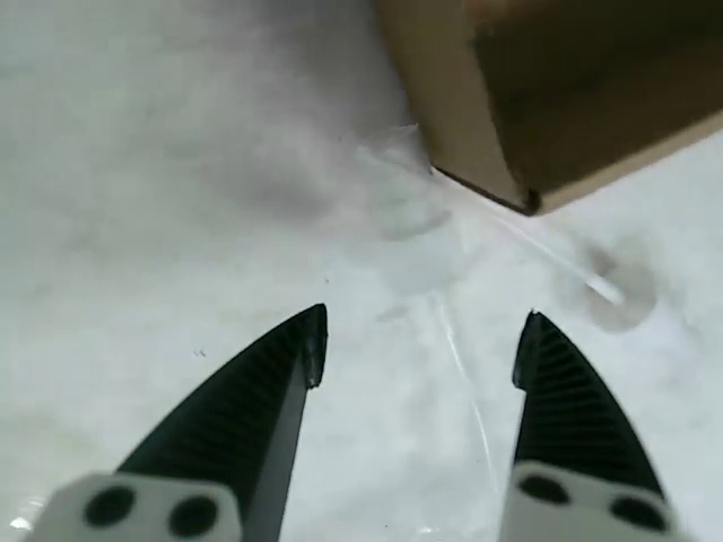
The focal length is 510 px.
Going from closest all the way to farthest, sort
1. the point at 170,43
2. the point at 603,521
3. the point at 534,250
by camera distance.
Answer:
the point at 603,521
the point at 170,43
the point at 534,250

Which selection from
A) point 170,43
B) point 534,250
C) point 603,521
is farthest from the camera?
point 534,250

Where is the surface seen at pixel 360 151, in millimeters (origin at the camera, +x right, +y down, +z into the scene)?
(-3, -36, 154)

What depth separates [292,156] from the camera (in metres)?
0.149

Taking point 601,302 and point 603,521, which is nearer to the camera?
point 603,521

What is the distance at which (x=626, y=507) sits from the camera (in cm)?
7.5

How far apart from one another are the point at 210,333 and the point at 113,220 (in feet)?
0.142

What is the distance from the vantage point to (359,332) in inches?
6.75

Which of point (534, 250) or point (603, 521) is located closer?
point (603, 521)

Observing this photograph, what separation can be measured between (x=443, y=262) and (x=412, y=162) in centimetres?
3.6

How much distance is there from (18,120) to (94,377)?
0.246 ft

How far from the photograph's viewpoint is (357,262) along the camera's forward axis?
164mm

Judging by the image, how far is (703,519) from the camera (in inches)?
10.02

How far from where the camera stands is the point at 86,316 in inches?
5.82

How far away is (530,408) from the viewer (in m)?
0.098

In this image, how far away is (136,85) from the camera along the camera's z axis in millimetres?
133

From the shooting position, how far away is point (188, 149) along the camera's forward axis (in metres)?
0.141

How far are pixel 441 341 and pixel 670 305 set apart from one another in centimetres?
10.0

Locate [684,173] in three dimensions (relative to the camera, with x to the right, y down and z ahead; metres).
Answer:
(0.116, -0.036, 0.190)

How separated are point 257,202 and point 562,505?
11.1 cm

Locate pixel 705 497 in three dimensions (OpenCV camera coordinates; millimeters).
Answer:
(165, 111, 250)

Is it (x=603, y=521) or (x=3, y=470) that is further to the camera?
(x=3, y=470)

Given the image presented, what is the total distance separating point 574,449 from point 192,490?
62mm
